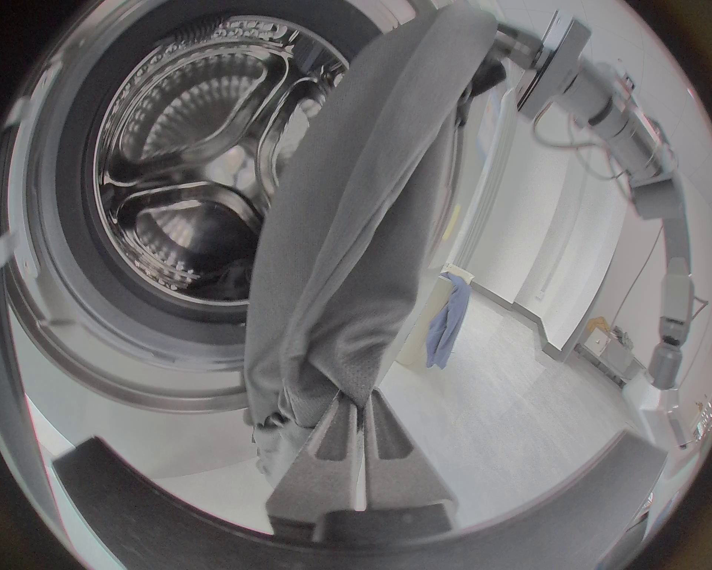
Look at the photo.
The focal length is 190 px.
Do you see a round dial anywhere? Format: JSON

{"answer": false}

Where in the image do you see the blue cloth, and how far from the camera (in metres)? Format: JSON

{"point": [448, 319], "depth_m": 0.506}

